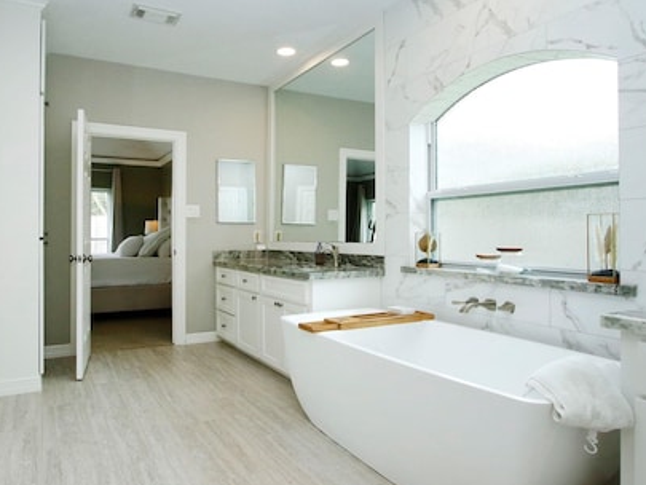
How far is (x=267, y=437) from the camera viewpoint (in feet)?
7.69

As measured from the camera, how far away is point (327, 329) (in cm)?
237

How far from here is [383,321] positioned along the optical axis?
2.54 meters

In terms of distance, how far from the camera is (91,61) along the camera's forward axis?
3.85m

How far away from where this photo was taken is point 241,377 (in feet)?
11.0

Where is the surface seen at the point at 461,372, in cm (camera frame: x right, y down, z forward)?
(70, 66, 238)

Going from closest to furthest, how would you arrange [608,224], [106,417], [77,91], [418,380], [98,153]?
[418,380] → [608,224] → [106,417] → [77,91] → [98,153]

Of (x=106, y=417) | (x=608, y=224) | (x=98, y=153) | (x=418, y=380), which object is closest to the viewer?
(x=418, y=380)

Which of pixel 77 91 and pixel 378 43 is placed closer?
pixel 378 43

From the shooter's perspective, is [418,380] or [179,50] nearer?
[418,380]

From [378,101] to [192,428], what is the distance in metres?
2.45

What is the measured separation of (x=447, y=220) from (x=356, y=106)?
129cm

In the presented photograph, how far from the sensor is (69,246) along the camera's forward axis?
3753 millimetres

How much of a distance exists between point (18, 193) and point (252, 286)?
1.81 m

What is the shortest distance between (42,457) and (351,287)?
201cm

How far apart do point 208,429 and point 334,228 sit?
6.50ft

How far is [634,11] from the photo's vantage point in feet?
6.21

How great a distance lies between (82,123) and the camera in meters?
3.17

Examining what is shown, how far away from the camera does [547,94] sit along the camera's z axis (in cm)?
245

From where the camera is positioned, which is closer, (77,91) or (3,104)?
(3,104)

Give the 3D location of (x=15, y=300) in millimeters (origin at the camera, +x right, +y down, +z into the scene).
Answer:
(-2065, 388, 2824)

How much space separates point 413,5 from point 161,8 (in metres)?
1.75

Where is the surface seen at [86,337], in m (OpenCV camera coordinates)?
(-1.88, 0.75, 3.41)
